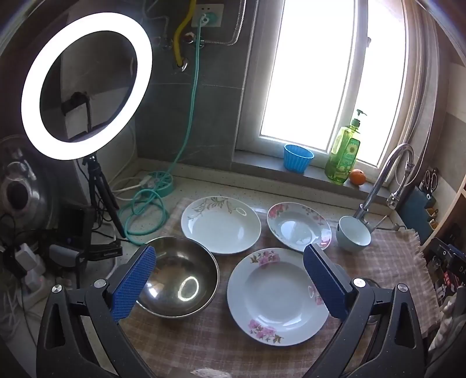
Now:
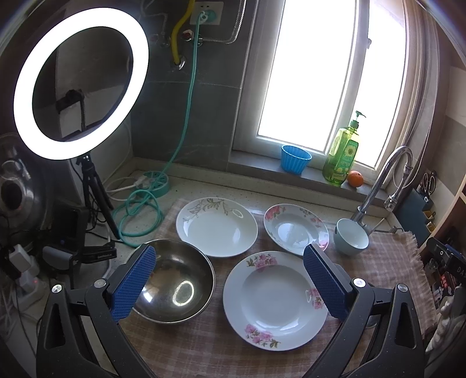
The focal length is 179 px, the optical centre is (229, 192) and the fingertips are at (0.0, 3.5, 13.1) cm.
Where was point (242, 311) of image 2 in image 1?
[246, 307]
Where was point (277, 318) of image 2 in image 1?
[280, 314]
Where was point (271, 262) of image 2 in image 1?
[274, 259]
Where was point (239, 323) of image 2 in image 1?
[243, 319]
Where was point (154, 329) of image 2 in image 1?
[158, 325]
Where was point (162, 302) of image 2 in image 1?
[167, 298]
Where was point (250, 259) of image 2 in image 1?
[254, 255]
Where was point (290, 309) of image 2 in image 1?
[293, 305]
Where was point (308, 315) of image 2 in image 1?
[310, 311]
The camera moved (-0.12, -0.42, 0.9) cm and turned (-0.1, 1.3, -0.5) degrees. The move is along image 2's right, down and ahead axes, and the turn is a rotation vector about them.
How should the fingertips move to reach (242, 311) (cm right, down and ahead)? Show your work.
In image 1: (246, 307)
Lens distortion: too large to triangulate
Depth by eye ≈ 24.5 cm
Right of the camera ≈ 2.1 cm
Down from the camera ≈ 19.5 cm
Offset = (right, down, depth) - fingertips = (2.1, 19.5, 24.5) - (0.0, 3.5, 13.1) = (2.1, 16.0, 11.4) cm
Is that point where the fingertips would close? no
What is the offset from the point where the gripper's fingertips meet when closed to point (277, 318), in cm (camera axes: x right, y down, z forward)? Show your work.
In image 1: (280, 314)
Lens distortion: too large to triangulate
Depth by eye ≈ 24.8 cm
Right of the camera ≈ 8.4 cm
Down from the camera ≈ 22.1 cm
Offset = (right, down, depth) - fingertips = (8.4, 22.1, 24.8) - (0.0, 3.5, 13.1) = (8.4, 18.6, 11.7) cm
Is that point where the fingertips would close? no
